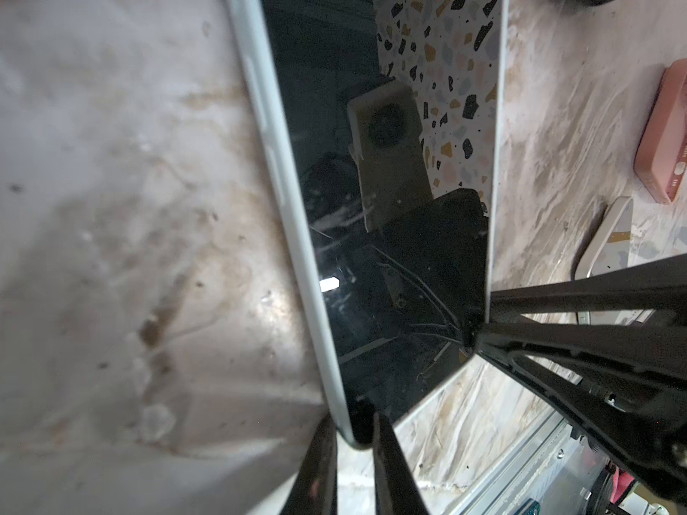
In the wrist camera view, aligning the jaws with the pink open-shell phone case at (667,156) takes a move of 30.3 centimetres right and 5.5 centimetres up.
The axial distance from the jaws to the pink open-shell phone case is 23.0 centimetres.
